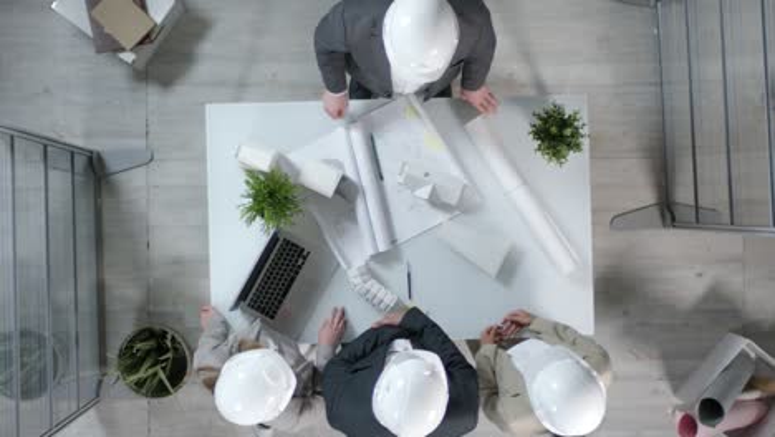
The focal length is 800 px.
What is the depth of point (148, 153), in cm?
378.5
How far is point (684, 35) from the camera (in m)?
3.678
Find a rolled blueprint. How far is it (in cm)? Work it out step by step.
Position in the image: (522, 196)
Edge pixels: (472, 121), (572, 272)
Apparent size = √((572 - 472)² + (272 - 121)²) = 181 px
True size ≈ 69.3 cm
Distance = focal length · true size / apparent size = 800 · 69.3 / 181 = 306.3 cm
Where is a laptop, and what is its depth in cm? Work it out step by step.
Position in the image: (287, 282)
Edge pixels: (264, 320), (312, 242)
Apparent size = √((312 - 264)² + (320 - 242)²) = 92 px
True size ≈ 35.2 cm
Distance = focal length · true size / apparent size = 800 · 35.2 / 92 = 306.1 cm
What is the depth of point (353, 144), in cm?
304.7
